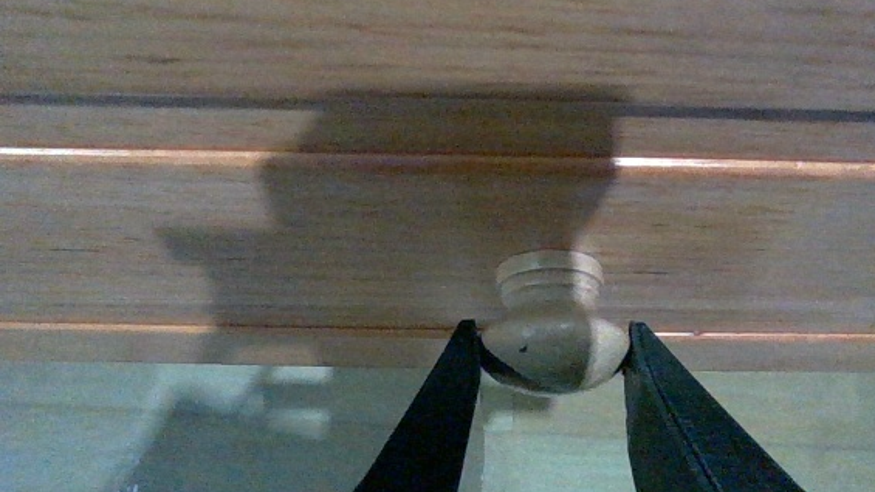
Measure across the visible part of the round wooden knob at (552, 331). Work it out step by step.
Real size ≈ 2.2 cm
Opposite edges: (529, 252), (571, 391)
Apparent size = √((571 − 529)² + (391 − 252)²) = 145 px
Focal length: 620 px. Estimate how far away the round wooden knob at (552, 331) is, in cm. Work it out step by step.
Distance from the camera = focal length × real size ÷ apparent size = 620 × 2.2 ÷ 145 = 9.4 cm
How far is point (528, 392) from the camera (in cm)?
9.6
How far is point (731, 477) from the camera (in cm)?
6.7
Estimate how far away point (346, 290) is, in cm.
11.1
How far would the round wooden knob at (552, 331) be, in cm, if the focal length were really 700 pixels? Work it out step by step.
Distance from the camera = focal length × real size ÷ apparent size = 700 × 2.2 ÷ 145 = 10.6 cm
